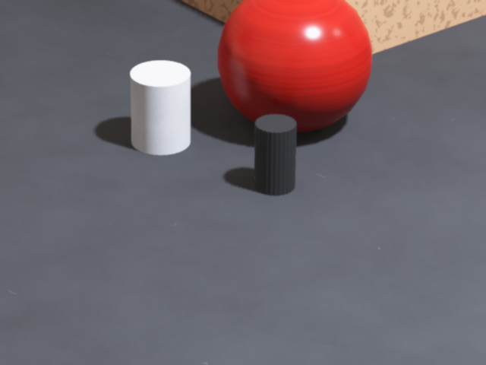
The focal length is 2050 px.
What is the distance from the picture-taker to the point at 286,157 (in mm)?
870

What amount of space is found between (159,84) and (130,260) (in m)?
0.10

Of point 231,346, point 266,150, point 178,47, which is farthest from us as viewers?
point 178,47

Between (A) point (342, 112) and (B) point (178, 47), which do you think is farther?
(B) point (178, 47)

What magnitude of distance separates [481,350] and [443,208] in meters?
0.11

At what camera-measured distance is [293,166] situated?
87.5 cm

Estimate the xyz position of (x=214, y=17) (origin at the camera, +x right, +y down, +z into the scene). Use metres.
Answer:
(-0.014, -0.083, 1.041)

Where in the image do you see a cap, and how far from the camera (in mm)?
[275,154], 867 mm

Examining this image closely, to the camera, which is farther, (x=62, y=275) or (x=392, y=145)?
(x=392, y=145)

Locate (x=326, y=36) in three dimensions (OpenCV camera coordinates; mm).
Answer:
(36, -64, 893)

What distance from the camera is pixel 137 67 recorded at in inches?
35.80

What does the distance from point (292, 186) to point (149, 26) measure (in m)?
0.18

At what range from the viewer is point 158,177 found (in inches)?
35.04

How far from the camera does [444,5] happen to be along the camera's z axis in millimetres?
1026

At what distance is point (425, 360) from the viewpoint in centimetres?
76.5

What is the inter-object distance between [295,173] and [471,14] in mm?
193

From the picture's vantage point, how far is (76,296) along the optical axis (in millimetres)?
802

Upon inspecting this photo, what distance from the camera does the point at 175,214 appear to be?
2.825ft
